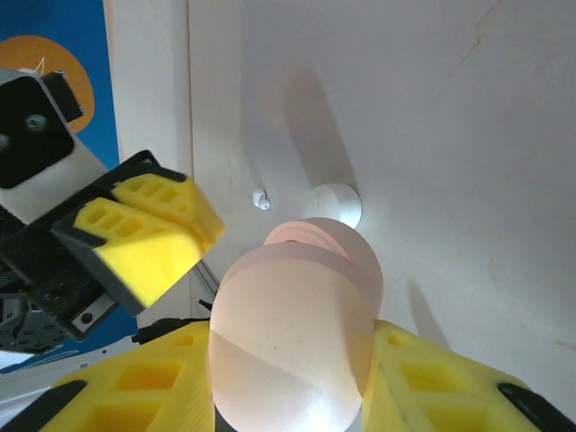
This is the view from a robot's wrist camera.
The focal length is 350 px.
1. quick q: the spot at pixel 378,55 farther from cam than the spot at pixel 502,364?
Yes.
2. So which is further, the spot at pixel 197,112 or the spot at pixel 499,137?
The spot at pixel 197,112.
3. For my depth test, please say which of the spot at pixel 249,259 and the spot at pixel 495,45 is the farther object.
The spot at pixel 495,45.
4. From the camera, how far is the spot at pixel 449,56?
192 mm.
